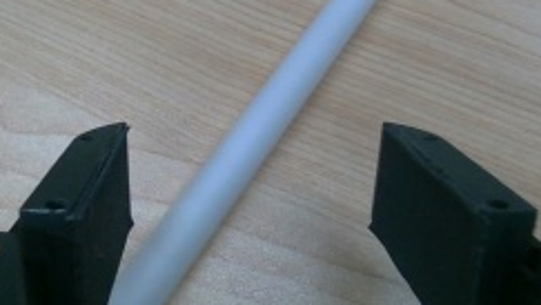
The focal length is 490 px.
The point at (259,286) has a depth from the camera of 12.0 cm.
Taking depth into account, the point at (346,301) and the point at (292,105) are 5.3 cm apart.
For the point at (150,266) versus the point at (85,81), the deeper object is the point at (85,81).
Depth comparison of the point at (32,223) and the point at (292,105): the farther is the point at (292,105).
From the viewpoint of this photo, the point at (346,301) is 12.0 cm away.
